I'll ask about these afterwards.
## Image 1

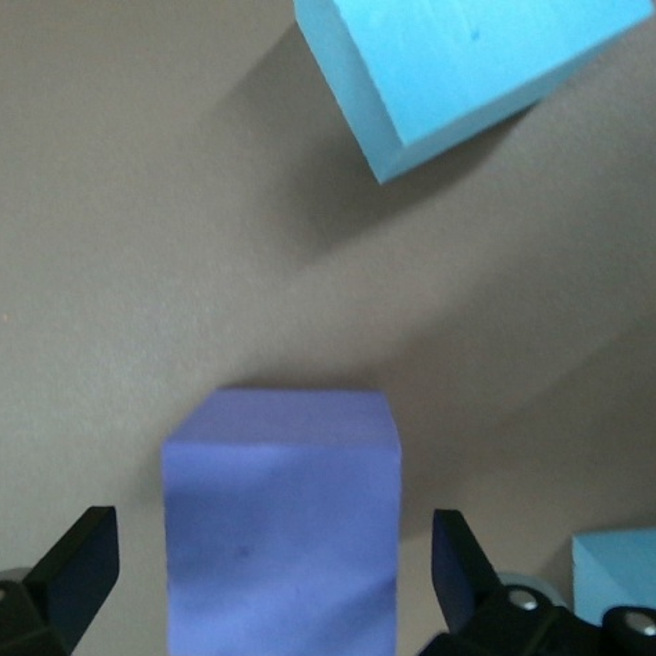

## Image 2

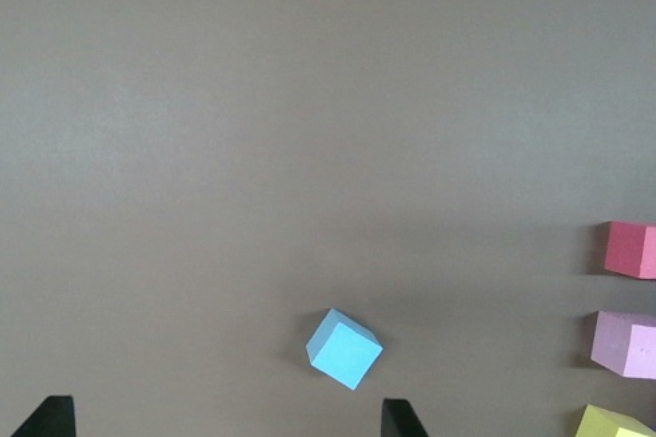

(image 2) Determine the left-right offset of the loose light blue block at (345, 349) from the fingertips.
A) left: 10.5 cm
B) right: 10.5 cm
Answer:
B
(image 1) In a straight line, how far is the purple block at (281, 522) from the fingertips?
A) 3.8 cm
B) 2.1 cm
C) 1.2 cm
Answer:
A
